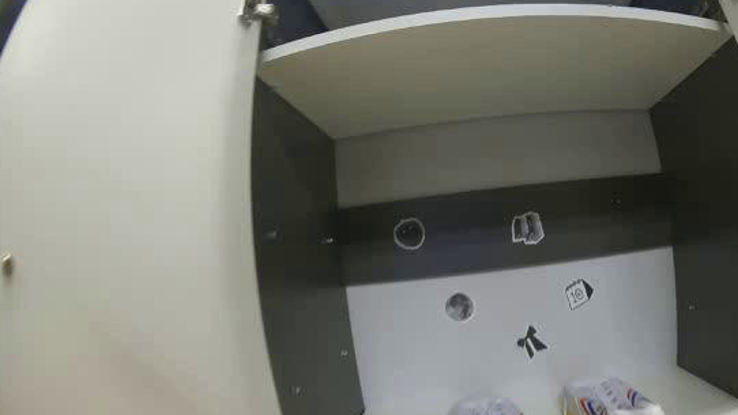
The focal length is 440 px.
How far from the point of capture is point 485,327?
544mm

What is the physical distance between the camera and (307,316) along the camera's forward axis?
0.452m

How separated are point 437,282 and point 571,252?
0.619 ft

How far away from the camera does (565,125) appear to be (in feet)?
1.845

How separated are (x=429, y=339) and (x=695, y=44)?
532 mm

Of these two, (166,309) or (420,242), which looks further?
(420,242)

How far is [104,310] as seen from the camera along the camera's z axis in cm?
20.2

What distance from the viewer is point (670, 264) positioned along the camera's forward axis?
0.509 m

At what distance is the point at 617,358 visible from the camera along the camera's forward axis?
19.87 inches

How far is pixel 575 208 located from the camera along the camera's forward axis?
54.4cm

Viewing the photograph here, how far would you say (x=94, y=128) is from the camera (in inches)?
8.27

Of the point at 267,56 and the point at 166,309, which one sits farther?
the point at 267,56

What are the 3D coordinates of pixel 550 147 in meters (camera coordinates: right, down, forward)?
(0.248, -0.099, 0.561)

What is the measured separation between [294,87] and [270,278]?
0.740 ft

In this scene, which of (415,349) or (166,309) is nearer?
(166,309)

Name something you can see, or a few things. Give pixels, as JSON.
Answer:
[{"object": "shoe cabinet", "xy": [486, 64]}]

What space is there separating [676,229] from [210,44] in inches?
24.08

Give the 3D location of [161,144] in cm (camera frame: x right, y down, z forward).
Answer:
(-14.3, -5.0, 27.0)
